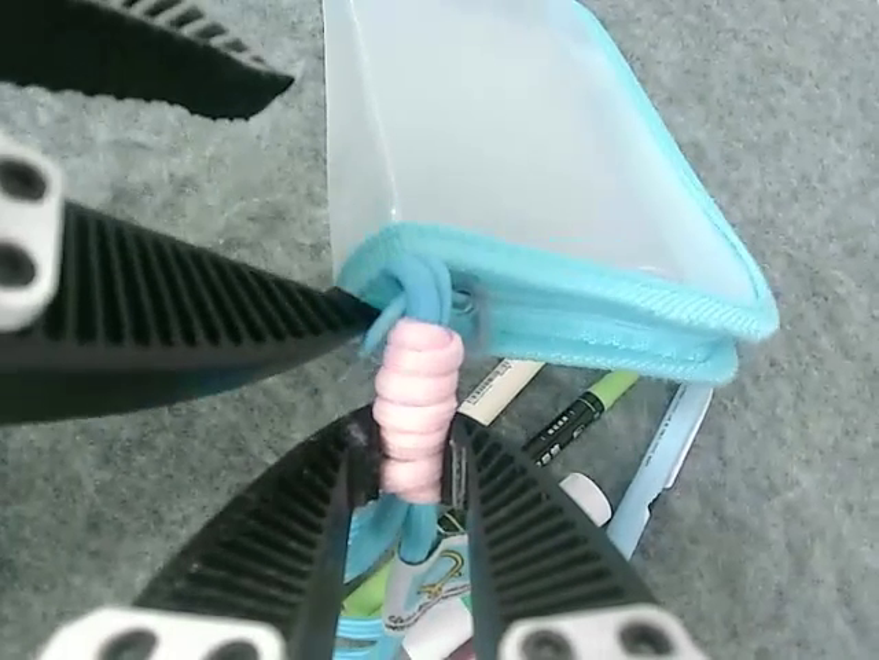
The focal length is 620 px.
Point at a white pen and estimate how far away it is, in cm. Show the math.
Location: (501, 388)
Edges: (488, 375), (513, 399)
Span in pixels = √((513 − 488)² + (399 − 375)²) = 35 px
Actual span ≈ 1.2 cm
Distance = focal length × actual span / span in pixels = 620 × 1.2 / 35 = 21.3 cm
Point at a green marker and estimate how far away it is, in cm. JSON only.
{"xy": [588, 409], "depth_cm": 22.9}
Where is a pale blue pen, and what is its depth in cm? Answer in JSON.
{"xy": [659, 475], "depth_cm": 22.9}
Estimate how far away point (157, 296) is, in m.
0.08
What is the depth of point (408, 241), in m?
0.12
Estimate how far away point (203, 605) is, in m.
0.07
